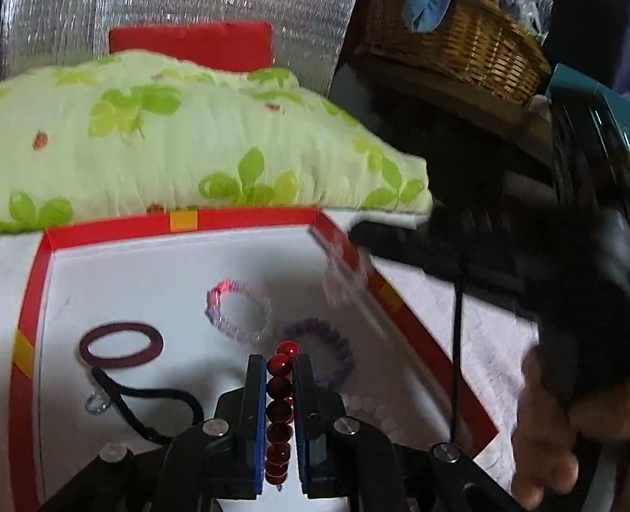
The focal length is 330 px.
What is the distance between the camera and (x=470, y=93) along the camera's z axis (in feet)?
1.772

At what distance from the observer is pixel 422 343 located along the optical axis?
0.759 ft

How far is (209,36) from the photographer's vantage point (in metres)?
0.640

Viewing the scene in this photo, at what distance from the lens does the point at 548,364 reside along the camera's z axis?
0.346ft

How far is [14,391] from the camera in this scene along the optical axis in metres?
0.102

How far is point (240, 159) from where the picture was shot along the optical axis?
0.325 m

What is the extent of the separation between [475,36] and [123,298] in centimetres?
74.4

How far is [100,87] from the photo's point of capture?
0.282m

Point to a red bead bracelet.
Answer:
(278,415)

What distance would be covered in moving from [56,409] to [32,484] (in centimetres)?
5.1

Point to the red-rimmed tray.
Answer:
(30, 320)

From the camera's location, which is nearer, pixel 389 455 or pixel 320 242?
pixel 389 455

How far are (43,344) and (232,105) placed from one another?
0.990 ft

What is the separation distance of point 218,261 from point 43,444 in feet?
0.641

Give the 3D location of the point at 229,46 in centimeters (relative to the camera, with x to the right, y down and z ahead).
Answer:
(-19.2, -52.8, 67.0)

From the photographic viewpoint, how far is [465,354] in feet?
0.892

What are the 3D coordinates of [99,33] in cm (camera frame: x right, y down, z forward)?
(-51.1, -58.3, 54.4)

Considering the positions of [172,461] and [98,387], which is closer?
[172,461]

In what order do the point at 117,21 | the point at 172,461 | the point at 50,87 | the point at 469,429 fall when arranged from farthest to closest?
the point at 117,21
the point at 50,87
the point at 469,429
the point at 172,461
